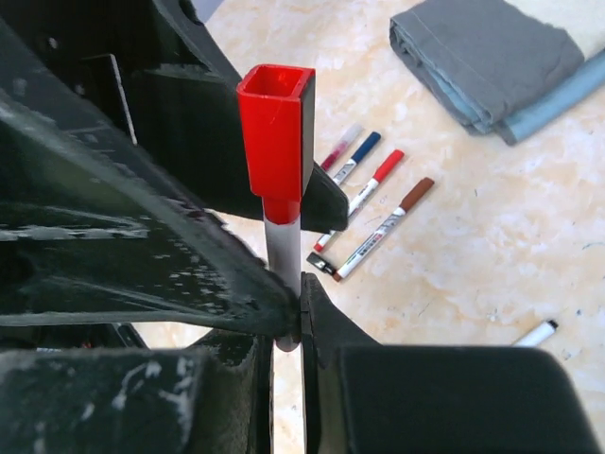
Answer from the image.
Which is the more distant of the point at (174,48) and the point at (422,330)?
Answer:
point at (422,330)
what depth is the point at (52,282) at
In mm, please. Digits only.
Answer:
89
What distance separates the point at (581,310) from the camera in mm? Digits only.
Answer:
291
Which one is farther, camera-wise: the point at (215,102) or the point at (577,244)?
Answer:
point at (577,244)
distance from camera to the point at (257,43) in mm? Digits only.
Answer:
590
